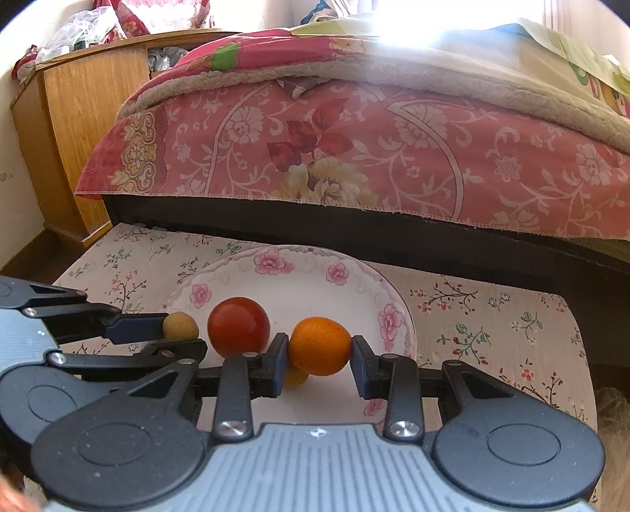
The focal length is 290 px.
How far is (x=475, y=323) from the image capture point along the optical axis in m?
0.204

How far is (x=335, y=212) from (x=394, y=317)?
115 millimetres

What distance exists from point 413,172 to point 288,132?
4.51 inches

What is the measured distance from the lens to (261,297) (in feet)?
0.764

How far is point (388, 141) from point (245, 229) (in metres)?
0.168

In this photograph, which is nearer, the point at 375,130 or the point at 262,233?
the point at 375,130

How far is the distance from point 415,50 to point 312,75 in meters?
0.092

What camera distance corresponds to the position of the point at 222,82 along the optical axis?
238 millimetres

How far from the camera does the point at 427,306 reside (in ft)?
0.737

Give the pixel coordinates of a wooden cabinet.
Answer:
[79,118]

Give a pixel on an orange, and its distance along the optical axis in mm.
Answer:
(320, 345), 129 mm

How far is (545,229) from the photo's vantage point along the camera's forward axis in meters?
0.191

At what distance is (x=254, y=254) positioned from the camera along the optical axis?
0.791ft

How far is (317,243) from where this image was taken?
280 millimetres

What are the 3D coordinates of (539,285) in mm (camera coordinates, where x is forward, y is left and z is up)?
(219, -209, -11)

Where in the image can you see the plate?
(299,284)

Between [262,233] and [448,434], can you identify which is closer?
[448,434]

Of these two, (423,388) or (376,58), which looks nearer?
(423,388)

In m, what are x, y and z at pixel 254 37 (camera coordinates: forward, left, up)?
(0.218, 0.063, 0.236)

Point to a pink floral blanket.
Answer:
(354, 138)

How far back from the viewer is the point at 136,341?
154 mm
